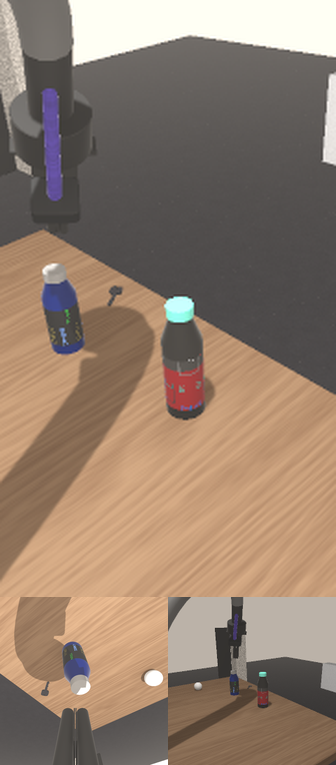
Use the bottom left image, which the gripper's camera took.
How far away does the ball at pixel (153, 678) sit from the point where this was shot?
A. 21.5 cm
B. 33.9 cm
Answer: B. 33.9 cm
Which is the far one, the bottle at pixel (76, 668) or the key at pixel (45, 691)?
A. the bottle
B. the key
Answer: B. the key
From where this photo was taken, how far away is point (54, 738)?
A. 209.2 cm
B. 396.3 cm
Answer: A. 209.2 cm
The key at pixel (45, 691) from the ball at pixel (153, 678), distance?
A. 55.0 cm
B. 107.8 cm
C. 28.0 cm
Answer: C. 28.0 cm
